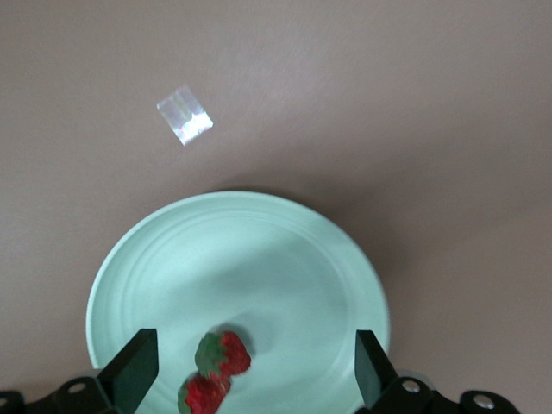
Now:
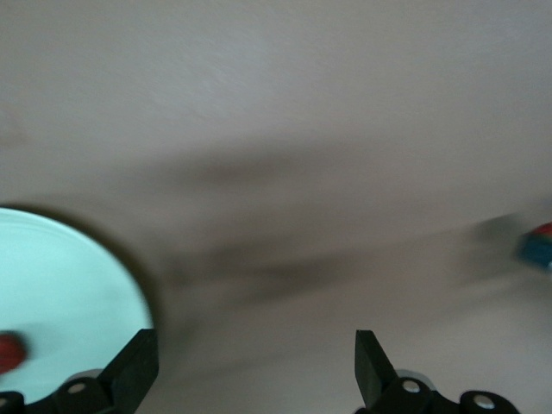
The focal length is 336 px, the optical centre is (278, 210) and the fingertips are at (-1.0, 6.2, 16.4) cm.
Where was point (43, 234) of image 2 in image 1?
[257, 214]
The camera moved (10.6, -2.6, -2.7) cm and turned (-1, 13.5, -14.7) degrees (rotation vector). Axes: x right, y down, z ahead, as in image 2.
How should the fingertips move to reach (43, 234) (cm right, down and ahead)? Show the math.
Same point in image 1: (257, 214)
Lens distortion: small
Without the rotation = (257, 214) rotated by (1, -13.5, 14.7) degrees = (176, 192)
Disparity in x = 176 - 43 = 133 px
Pixels from centre = 176 - 278 = -102 px
Depth = (focal length * move right - pixels from centre * move ahead) / disparity = (336 * 10.6 - (-102) * (-2.7)) / 133 = (3561.6 - 275.4) / 133 = 3286.2 / 133 = 24.7 cm
Right of the camera ~ -17.5 cm
Down from the camera ~ 1.7 cm
Offset = (right, down, depth) - fingertips = (-17.5, 1.7, 24.7) - (-1.0, 6.2, 16.4) = (-16.5, -4.5, 8.3) cm
Between the fingers? no
